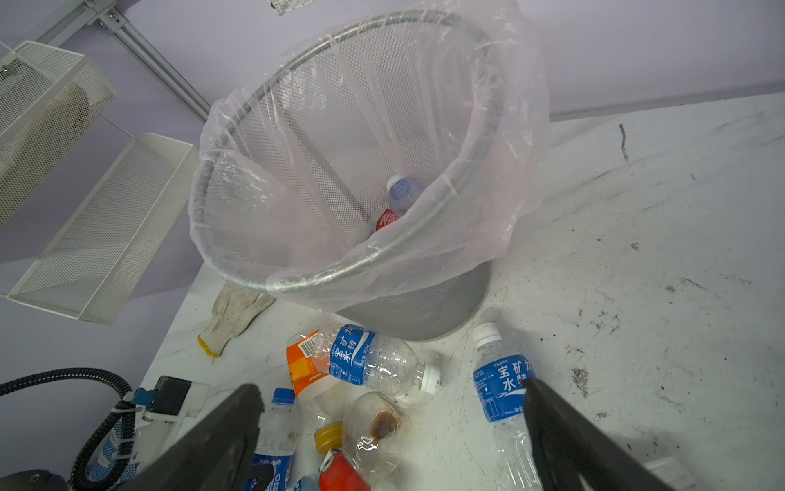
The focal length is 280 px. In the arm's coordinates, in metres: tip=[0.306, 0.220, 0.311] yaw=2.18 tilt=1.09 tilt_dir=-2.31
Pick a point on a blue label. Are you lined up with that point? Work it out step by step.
Blue label: at (500, 377)
Where the gripper would land if lowered vertically: (486, 419)
Error right in the picture: about 0.027 m
Error up in the picture: about 0.032 m
Picture right, in the arm's axes = (cos(yaw), sin(yaw)) = (cos(2.18), sin(2.18)) = (-0.572, 0.820)
Picture up, in the arm's axes = (-sin(yaw), cos(yaw)) = (-0.820, -0.572)
Move = error right * picture right + error up * picture up = 0.027 * (-0.572, 0.820) + 0.032 * (-0.820, -0.572) = (-0.042, 0.004) m
New position = tip + move = (0.306, 0.220) + (-0.042, 0.004) = (0.264, 0.224) m
Distance to move = sqrt((-0.042)^2 + 0.004^2) = 0.042 m
Lined up (within 0.02 m)? 0.042 >= 0.02, so no
